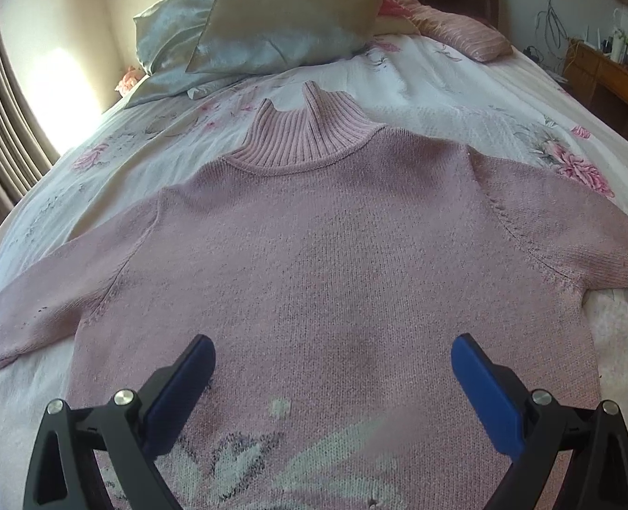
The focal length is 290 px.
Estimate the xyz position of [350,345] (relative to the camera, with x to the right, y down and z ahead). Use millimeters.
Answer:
(23, 57, 174)

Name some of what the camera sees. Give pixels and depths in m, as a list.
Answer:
- pillows [266, 21]: 0.495 m
- bed [496, 106]: 0.387 m

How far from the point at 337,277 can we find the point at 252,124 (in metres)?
0.240

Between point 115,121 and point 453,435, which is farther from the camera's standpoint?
point 115,121

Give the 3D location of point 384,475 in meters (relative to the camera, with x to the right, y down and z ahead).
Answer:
(0.037, 0.124, 0.123)

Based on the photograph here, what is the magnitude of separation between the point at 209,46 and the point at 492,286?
717 mm

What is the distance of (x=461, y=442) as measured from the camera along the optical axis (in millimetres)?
125

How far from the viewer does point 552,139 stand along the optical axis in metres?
0.292

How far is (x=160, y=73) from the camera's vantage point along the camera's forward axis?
594mm

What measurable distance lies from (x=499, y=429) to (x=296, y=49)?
704 millimetres

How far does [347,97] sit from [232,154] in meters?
0.169

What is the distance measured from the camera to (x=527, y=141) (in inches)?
11.21

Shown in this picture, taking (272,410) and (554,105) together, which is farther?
(554,105)

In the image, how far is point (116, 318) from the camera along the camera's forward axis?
0.208 meters

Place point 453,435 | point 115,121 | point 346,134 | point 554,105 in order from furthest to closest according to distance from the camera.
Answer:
point 115,121, point 554,105, point 346,134, point 453,435

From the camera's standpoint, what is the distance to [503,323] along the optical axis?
0.532 ft

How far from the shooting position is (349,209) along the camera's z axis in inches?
9.48

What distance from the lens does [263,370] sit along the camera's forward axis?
17.2 centimetres
